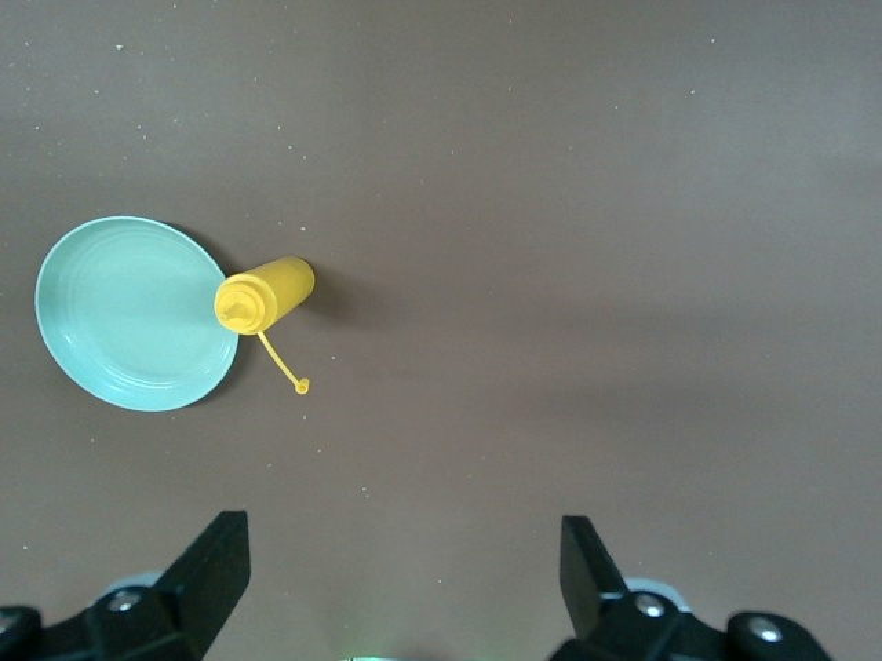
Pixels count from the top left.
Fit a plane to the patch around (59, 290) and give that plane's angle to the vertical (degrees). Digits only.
57
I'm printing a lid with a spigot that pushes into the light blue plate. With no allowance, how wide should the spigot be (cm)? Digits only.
18.2
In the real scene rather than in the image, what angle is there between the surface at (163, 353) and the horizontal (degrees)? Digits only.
3
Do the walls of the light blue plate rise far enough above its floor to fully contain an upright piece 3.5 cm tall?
nope
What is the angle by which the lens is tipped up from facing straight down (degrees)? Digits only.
15
